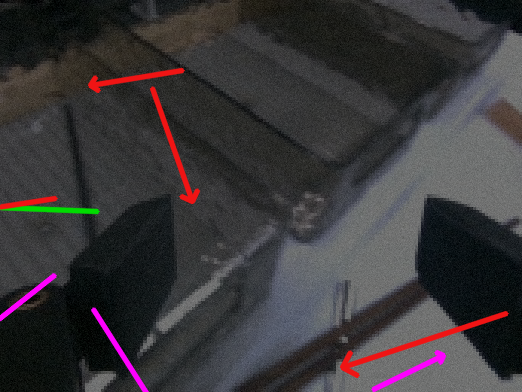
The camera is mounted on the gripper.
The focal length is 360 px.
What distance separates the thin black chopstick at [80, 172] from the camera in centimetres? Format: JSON {"value_cm": 25.4}
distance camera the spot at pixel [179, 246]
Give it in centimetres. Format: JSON {"value_cm": 22.5}
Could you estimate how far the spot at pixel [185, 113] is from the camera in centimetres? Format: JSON {"value_cm": 24.7}
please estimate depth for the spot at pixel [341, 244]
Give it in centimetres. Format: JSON {"value_cm": 24.1}
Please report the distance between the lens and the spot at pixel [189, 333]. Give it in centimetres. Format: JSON {"value_cm": 14.0}
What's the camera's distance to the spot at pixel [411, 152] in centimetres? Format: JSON {"value_cm": 30.5}
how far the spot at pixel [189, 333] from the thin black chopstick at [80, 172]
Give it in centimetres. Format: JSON {"value_cm": 16.8}
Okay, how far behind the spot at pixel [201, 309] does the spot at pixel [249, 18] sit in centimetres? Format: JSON {"value_cm": 26.3}
